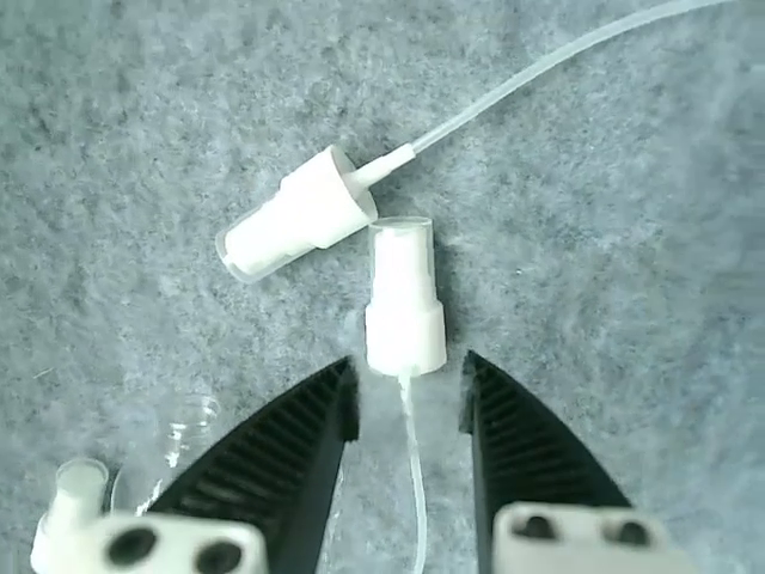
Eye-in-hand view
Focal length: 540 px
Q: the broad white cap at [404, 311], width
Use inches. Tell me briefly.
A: Roughly 0.7 inches.
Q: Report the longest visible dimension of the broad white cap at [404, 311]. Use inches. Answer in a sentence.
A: It's about 1.7 inches long.
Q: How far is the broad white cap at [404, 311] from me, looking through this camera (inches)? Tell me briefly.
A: Estimated at 5.7 inches.
